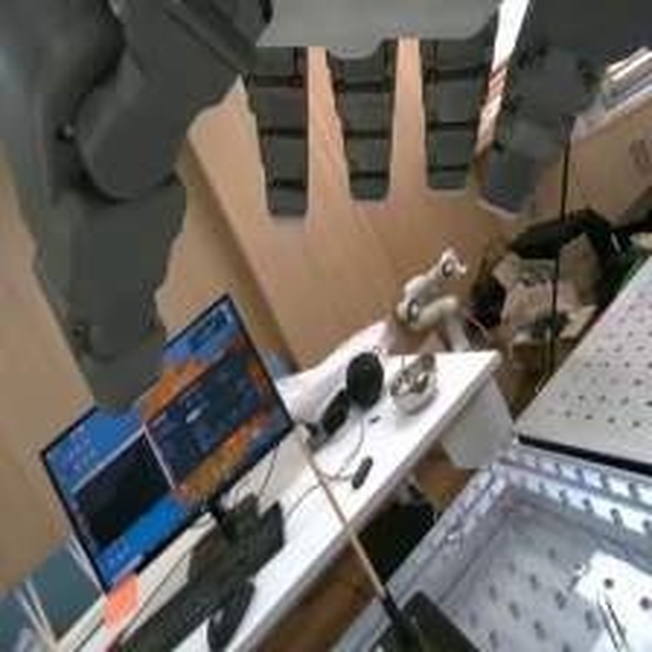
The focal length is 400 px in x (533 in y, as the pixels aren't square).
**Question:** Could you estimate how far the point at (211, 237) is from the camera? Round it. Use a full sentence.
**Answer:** The estimated depth of the point at (211, 237) from the camera is 2.8 meters.

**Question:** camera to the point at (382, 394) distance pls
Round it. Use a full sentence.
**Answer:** The z-distance from the camera to the point at (382, 394) is 1.1 meters.

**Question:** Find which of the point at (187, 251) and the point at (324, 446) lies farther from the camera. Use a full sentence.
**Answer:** Between the point at (187, 251) and the point at (324, 446), the more distant from the lens is the point at (187, 251).

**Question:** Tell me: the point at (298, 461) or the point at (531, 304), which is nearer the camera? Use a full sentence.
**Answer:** Comparing the point at (298, 461) and the point at (531, 304), the smaller distance from the camera belongs to the point at (298, 461).

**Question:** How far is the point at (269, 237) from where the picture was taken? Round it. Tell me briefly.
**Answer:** The scene depth at the point at (269, 237) is 2.7 meters.

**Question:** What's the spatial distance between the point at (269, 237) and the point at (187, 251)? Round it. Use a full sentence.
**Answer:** The distance from the point at (269, 237) to the point at (187, 251) is 0.6 meters.

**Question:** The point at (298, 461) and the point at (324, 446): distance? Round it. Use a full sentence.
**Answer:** The estimated distance from the point at (324, 446) to the point at (298, 461) is 0.1 meters.

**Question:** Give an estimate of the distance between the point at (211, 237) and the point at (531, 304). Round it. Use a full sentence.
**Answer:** In the real scene, the point at (211, 237) and the point at (531, 304) are separated by 2.1 meters, point to point.

